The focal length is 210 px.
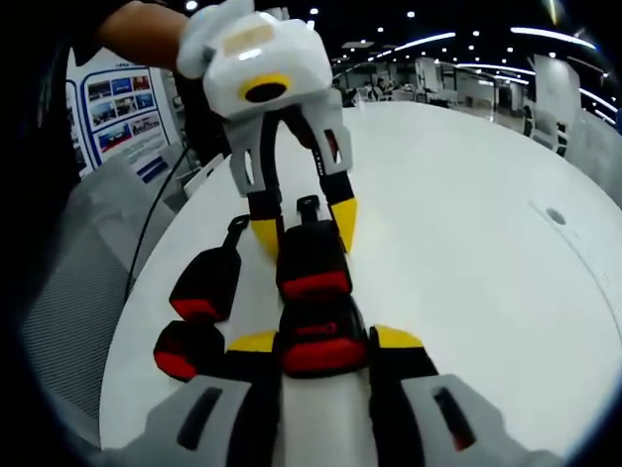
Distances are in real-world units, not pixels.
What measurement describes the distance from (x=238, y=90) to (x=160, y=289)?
22.6cm

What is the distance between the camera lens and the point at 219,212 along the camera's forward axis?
0.30 m

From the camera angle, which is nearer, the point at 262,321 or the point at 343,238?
the point at 262,321

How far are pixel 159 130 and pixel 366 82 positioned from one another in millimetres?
5717

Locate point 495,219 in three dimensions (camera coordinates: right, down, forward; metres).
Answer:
(0.207, -0.017, 0.167)

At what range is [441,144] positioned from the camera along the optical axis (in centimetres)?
37.4

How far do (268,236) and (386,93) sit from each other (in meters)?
6.01

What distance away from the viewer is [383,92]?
14.556 feet

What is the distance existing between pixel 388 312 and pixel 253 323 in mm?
98

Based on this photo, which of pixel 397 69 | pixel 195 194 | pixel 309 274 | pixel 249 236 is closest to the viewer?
pixel 309 274

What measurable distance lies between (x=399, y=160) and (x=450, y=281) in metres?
0.26

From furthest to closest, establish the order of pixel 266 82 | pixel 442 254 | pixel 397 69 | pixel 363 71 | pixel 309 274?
pixel 363 71, pixel 397 69, pixel 442 254, pixel 309 274, pixel 266 82

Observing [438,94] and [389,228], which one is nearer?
[389,228]

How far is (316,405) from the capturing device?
9.0 cm

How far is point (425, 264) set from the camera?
0.498 ft

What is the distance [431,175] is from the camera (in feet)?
0.87

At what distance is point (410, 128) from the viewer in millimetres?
508

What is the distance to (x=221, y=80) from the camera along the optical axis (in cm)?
6.7

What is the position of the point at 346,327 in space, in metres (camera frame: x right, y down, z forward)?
(0.018, 0.049, 0.101)

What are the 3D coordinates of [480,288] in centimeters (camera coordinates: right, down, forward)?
(13.1, 4.2, 11.9)

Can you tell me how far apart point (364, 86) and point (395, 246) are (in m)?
6.42

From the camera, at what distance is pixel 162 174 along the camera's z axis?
55.55 inches

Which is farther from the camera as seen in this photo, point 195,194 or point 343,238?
point 195,194
